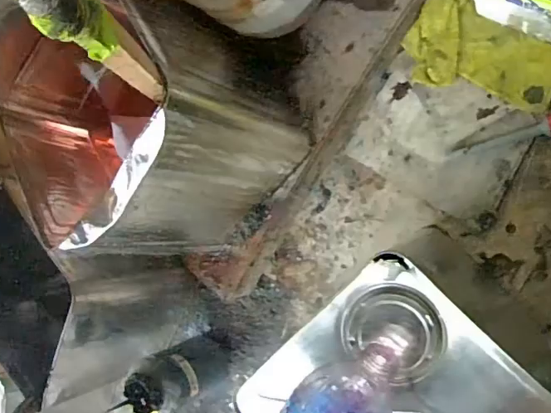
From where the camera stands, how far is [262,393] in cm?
47.3

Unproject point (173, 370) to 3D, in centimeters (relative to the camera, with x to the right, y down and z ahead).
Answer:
(-15.6, 22.5, 68.1)

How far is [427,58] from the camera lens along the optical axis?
64.8 centimetres

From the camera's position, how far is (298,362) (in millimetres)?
452

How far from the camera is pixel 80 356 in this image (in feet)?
2.16

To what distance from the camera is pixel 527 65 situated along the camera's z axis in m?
0.60

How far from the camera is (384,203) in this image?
2.312ft

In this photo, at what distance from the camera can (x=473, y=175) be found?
2.101 feet

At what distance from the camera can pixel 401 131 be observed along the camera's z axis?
69.0cm

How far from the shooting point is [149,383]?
655 mm
